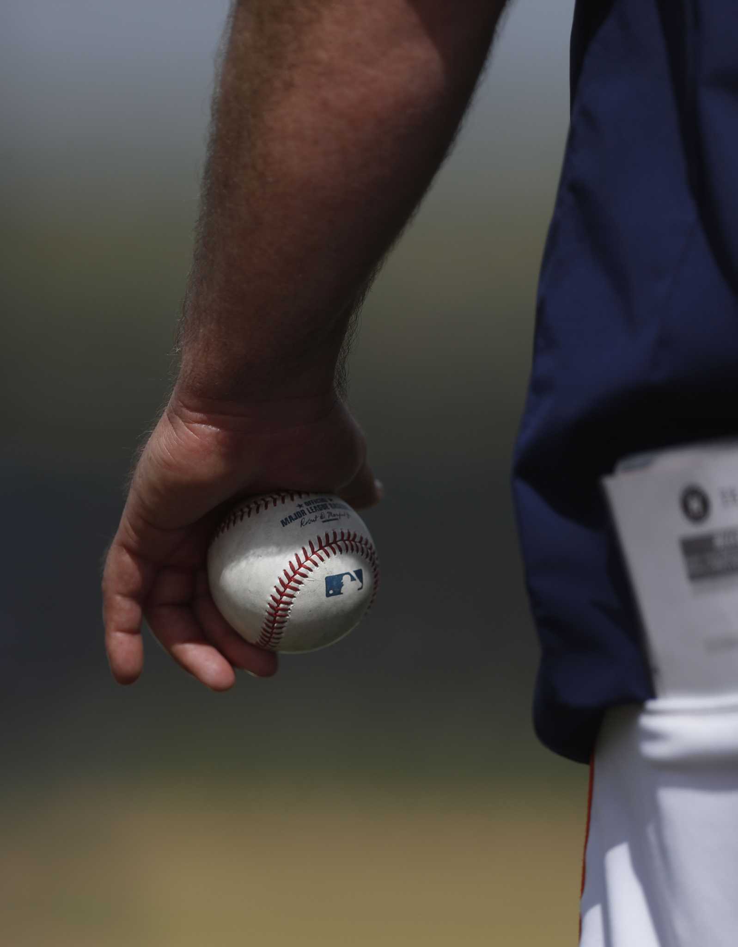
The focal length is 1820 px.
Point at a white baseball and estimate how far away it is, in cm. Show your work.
Pixel: (292, 570)
Endpoints: (207, 568), (377, 572)
Size in the image = √((377 − 207)² + (572 − 568)²) = 170 px
Physical size ≈ 7.4 cm
Distance from the camera = focal length × physical size ÷ size in the image = 1820 × 7.4 ÷ 170 = 79.2 cm
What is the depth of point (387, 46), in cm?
58.8
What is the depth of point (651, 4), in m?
0.57
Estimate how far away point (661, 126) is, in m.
0.57
